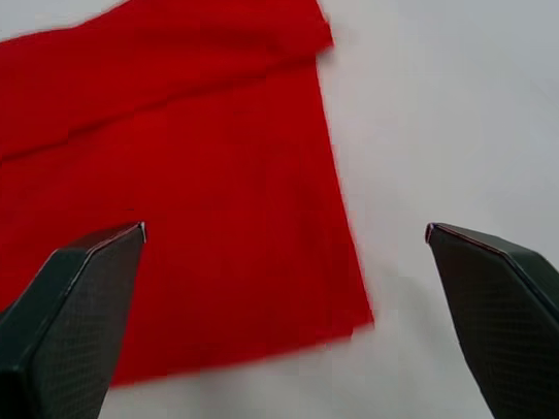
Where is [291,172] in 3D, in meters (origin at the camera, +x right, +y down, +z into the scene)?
(0.004, -0.014, 0.156)

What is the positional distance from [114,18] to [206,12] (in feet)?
0.18

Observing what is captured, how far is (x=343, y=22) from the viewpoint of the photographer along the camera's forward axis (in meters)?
0.17

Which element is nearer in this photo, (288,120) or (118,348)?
(118,348)

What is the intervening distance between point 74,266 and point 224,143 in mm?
108

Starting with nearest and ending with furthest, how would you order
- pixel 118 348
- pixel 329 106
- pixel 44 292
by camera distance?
pixel 44 292
pixel 118 348
pixel 329 106

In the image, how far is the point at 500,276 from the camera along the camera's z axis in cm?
7.3

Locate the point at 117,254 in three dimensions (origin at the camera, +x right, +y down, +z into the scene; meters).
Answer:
(-0.033, 0.009, 0.081)

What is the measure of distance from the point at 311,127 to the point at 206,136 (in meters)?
0.04

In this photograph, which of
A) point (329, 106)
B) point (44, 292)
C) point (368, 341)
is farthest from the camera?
point (329, 106)

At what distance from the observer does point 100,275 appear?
72 millimetres

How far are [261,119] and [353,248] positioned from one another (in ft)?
0.22

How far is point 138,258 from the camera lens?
3.89 inches

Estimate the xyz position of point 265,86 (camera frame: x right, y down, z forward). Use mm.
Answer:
(-6, -53, 174)

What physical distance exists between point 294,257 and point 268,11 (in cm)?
11.1

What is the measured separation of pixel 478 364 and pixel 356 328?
0.05 metres

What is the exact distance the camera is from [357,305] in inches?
5.12

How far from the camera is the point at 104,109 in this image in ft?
0.61

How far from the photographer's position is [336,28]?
0.574ft

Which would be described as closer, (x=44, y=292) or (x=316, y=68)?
(x=44, y=292)

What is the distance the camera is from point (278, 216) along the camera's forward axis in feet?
0.49

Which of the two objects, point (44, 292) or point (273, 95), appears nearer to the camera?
point (44, 292)

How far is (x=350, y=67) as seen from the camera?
6.59 inches
